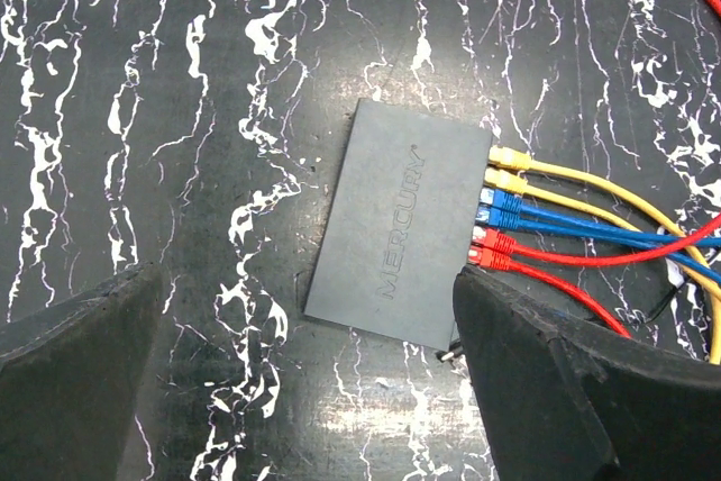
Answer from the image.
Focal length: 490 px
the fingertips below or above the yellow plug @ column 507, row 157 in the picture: below
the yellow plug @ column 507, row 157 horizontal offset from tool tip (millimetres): right by 142
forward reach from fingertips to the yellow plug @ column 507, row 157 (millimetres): 175
